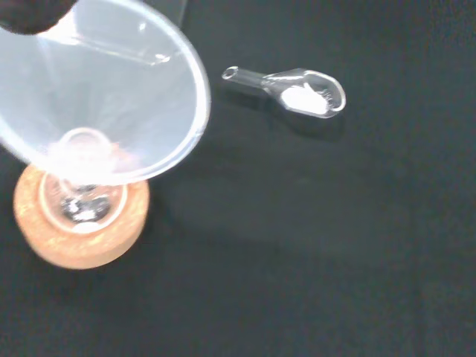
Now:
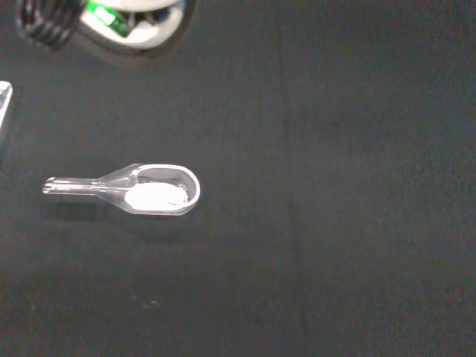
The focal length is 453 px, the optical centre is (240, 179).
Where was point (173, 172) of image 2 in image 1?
[324, 81]
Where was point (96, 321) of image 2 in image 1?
[261, 184]
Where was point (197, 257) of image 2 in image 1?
[335, 155]
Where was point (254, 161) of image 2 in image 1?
[381, 90]
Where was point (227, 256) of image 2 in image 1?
[358, 158]
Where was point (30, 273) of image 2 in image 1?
[210, 138]
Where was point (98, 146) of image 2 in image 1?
[258, 50]
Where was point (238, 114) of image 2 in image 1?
[369, 47]
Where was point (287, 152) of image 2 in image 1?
[407, 88]
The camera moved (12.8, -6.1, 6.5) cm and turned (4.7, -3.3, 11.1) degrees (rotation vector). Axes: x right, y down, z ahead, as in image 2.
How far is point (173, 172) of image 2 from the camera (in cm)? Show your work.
Match in image 1: (324, 81)
Lens distortion: small
Corrected for the turn = (324, 81) rotated by (-4.7, 3.3, -11.1) degrees = (333, 102)
Disparity in x = 333 - 173 = 160 px
Pixels from centre = 333 - 240 = 93 px
Depth = (focal length * move right - pixels from centre * move ahead) / disparity = (453 * 12.8 - 93 * 6.5) / 160 = (5798.4 - 604.5) / 160 = 5193.9 / 160 = 32.5 cm
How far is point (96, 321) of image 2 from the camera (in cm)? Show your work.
Match in image 1: (261, 184)
Lens distortion: small
Corrected for the turn = (261, 184) rotated by (-4.7, 3.3, -11.1) degrees = (291, 214)
Disparity in x = 291 - 96 = 195 px
Pixels from centre = 291 - 240 = 51 px
Depth = (focal length * move right - pixels from centre * move ahead) / disparity = (453 * 12.8 - 51 * 6.5) / 195 = (5798.4 - 331.5) / 195 = 5466.9 / 195 = 28.0 cm
